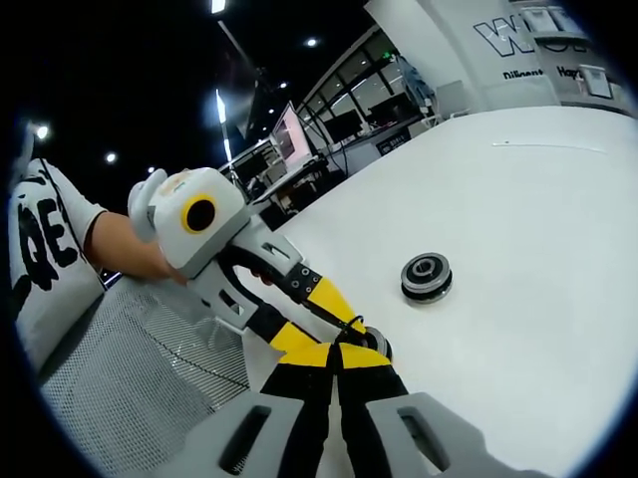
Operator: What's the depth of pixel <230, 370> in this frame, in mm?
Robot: Roughly 286 millimetres.
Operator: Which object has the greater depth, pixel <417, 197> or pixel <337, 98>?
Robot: Pixel <337, 98>.
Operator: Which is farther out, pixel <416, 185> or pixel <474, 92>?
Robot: Pixel <474, 92>.
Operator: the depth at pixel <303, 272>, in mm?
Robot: Roughly 153 millimetres.
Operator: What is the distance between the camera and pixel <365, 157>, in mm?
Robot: Roughly 2040 millimetres.
